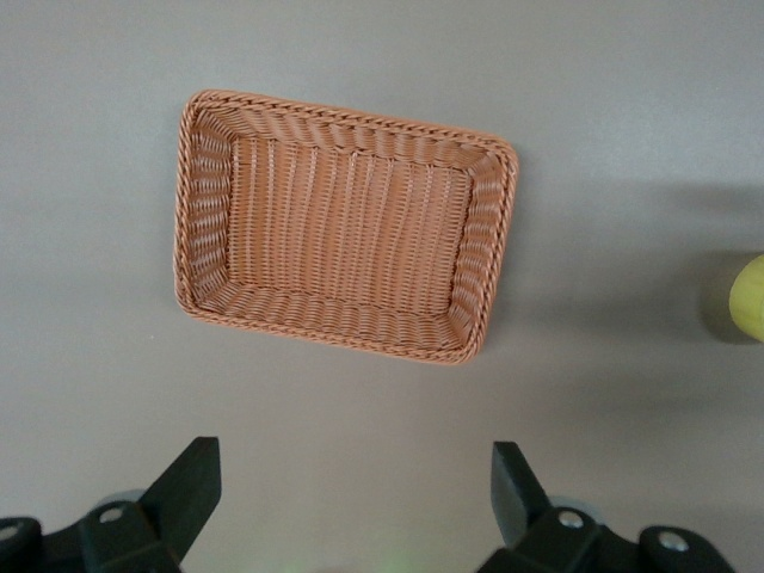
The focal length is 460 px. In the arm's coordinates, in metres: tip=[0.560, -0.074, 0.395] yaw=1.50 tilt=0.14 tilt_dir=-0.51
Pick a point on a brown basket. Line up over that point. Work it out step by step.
Brown basket: pixel (332, 226)
Going straight down, the gripper lands at: (396, 274)
Gap right in the picture ≈ -0.073 m
Gap up in the picture ≈ 0.058 m
Picture right, in the arm's axes = (cos(yaw), sin(yaw)) = (cos(1.50), sin(1.50)) = (0.071, 0.997)
Picture up, in the arm's axes = (-sin(yaw), cos(yaw)) = (-0.997, 0.071)
Move = gap right · picture right + gap up · picture up = -0.073 · (0.071, 0.997) + 0.058 · (-0.997, 0.071) = (-0.063, -0.069) m
Target = tip + move = (0.560, -0.074) + (-0.063, -0.069) = (0.497, -0.143) m
Length of the move = √((-0.063)² + (-0.069)²) = 0.093 m
Lined up before the move (within 0.02 m)? 0.093 ≥ 0.02, so no
